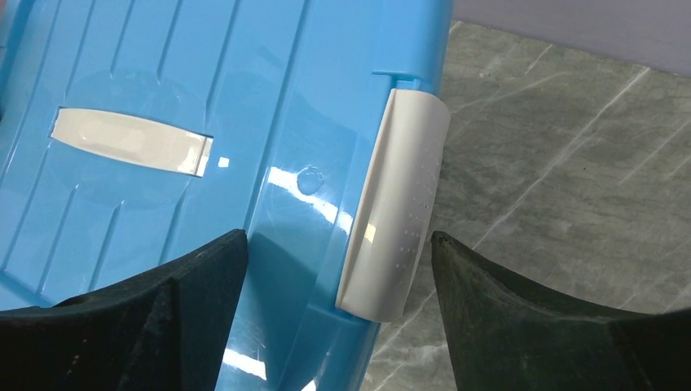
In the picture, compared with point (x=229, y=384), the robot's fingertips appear higher.
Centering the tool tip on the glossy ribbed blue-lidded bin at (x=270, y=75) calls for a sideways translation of 31 millimeters left.
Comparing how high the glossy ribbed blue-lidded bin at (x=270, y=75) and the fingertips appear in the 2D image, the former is higher.
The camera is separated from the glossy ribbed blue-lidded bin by 157 millimeters.
